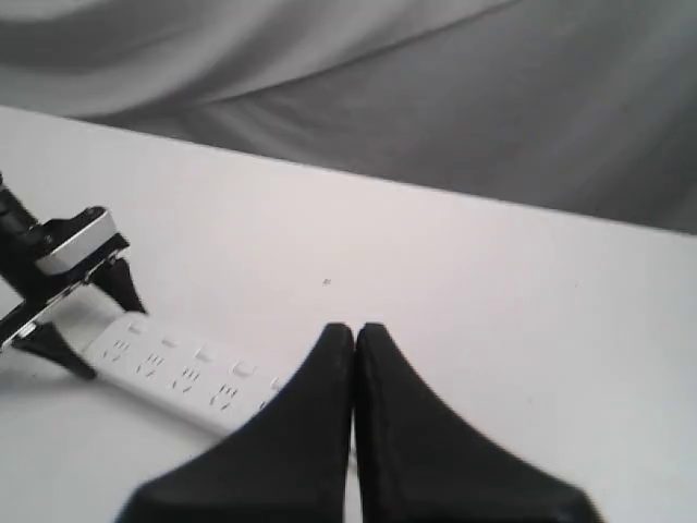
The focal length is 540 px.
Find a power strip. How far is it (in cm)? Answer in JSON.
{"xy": [192, 376], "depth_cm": 49.5}
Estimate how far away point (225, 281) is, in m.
0.63
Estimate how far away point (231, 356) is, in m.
0.51
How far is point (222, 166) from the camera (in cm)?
82.4
